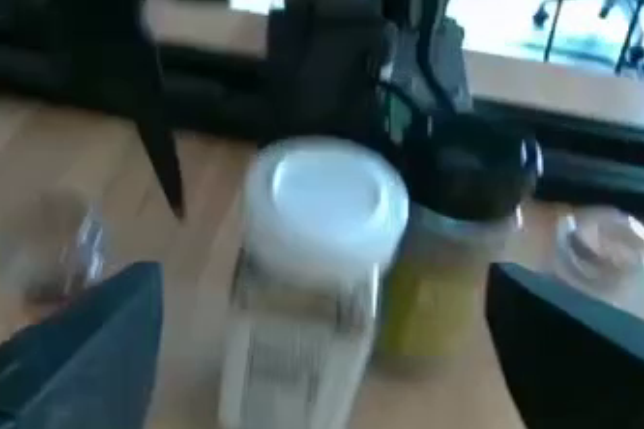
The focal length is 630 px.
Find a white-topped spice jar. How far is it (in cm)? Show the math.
Pixel: (306, 294)
Endpoints: (233, 284), (377, 302)
Apparent size = √((377 - 233)² + (302 - 284)²) = 145 px
Actual size ≈ 4.1 cm
Distance from the camera = focal length × actual size / apparent size = 630 × 4.1 / 145 = 17.8 cm
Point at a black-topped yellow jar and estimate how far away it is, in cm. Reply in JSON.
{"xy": [451, 256], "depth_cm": 20.9}
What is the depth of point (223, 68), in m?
0.39
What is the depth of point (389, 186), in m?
0.17
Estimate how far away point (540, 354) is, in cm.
8.8
